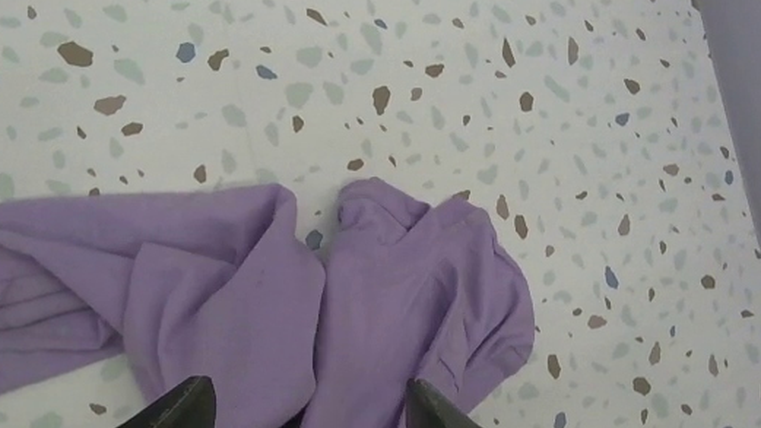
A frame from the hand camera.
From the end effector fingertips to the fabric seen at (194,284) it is 19.8 cm.
